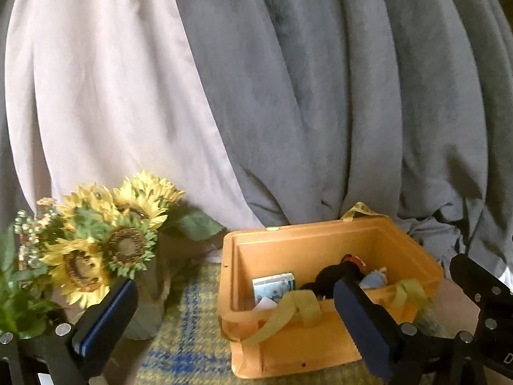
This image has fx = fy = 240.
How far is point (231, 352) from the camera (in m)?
0.321
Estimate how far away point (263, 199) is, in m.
0.493
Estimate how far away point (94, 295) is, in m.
0.223
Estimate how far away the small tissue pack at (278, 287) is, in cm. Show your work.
Physical size ≈ 7.2 cm
Endpoints: (253, 292), (295, 284)
Size in the image = √((295 - 253)² + (292 - 284)²) = 43 px
Depth = focal length · physical size / size in the image = 240 · 7.2 / 43 = 40.2 cm
